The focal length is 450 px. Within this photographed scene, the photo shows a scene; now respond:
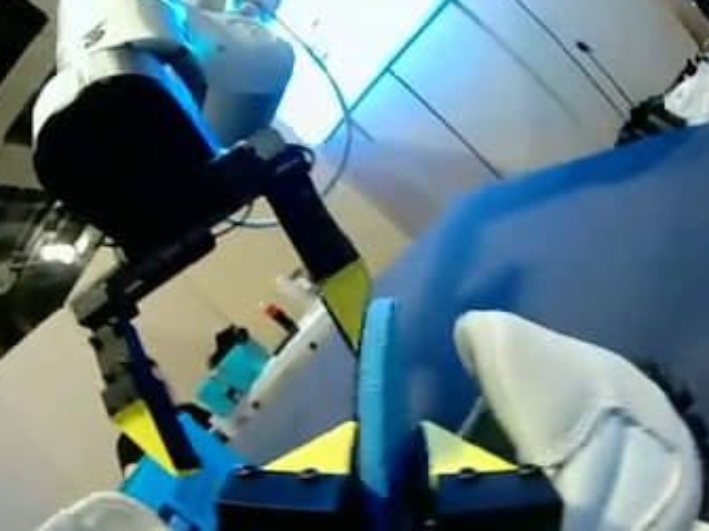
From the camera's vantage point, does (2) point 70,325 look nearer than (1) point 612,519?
No

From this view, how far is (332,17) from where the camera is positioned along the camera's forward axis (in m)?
1.52

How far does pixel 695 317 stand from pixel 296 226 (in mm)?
204

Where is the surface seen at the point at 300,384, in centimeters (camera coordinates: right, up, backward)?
(-10.4, -22.6, -82.6)

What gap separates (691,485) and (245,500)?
10.7cm

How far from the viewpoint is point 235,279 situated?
233.5 cm

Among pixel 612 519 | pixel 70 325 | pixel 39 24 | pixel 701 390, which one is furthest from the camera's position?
pixel 39 24

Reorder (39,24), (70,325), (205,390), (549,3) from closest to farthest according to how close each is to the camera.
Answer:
(205,390)
(549,3)
(70,325)
(39,24)

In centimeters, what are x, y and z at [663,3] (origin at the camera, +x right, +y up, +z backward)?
(181.4, 157.8, -184.1)

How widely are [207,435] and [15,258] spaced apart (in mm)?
5260

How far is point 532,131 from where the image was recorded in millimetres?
2087

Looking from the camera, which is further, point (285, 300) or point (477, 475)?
point (285, 300)

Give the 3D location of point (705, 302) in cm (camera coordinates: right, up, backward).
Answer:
(18.3, -2.1, -18.0)

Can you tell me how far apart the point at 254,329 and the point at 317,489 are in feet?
7.89

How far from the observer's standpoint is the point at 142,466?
0.46 meters

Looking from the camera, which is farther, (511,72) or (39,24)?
(39,24)

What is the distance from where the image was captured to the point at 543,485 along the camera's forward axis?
0.248 ft

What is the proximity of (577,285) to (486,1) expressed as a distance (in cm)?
220.9

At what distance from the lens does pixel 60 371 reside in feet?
7.17

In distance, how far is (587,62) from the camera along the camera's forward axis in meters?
1.98

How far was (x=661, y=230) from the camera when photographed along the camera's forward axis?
0.26m

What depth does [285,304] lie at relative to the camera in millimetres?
2338

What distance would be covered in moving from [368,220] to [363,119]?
0.50 meters
